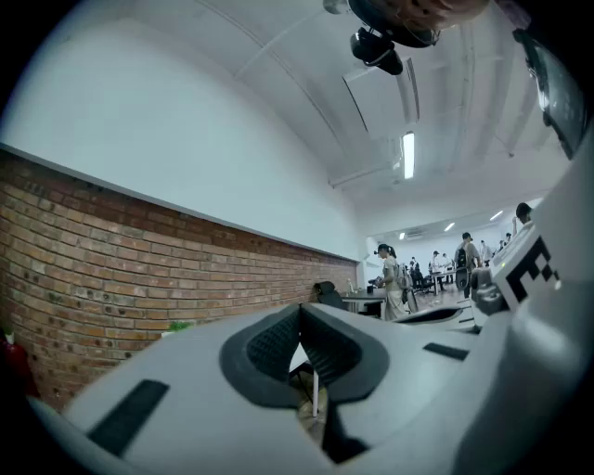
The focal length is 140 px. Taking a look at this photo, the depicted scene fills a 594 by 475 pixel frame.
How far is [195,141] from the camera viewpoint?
65.1cm

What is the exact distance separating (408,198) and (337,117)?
2676 mm

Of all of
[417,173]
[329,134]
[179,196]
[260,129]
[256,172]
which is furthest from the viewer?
[417,173]

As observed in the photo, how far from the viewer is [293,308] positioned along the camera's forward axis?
0.318 feet

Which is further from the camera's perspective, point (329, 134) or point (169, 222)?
point (329, 134)

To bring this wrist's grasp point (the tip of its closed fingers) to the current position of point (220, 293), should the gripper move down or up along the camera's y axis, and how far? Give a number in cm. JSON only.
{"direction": "down", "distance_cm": 31.6}

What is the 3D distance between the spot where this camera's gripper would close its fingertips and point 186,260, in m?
0.874

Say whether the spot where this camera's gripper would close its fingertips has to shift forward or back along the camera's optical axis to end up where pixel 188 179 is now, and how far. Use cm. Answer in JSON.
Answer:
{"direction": "forward", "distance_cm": 51.6}

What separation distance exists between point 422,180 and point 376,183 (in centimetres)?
116.9

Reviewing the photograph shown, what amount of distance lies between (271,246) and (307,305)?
118.4cm

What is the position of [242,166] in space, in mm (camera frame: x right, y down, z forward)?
(-408, -524, 938)

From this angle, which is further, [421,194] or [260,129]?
[421,194]

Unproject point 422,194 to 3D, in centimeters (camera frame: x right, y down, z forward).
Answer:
(302.9, -103.5, 265.8)

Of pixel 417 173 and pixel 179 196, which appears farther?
pixel 417 173

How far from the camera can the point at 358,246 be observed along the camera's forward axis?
11.296 feet

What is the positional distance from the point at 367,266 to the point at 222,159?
13.048 feet

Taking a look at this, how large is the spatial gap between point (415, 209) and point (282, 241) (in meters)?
3.355

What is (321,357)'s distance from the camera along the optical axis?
0.073 meters

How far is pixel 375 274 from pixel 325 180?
422.6cm

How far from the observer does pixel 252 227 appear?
3.126 feet

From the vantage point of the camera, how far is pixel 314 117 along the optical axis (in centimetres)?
152.7

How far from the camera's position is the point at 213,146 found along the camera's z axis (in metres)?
0.754

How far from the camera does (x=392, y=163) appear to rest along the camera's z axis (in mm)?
1842

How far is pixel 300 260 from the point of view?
1572 mm

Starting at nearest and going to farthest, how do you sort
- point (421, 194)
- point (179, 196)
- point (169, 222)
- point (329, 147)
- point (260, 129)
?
1. point (179, 196)
2. point (169, 222)
3. point (260, 129)
4. point (329, 147)
5. point (421, 194)

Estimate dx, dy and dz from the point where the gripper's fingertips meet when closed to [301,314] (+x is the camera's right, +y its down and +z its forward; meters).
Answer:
(-0.005, 0.006, -0.011)

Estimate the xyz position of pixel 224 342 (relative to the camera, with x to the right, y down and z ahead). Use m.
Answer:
(-0.033, 0.048, 0.050)
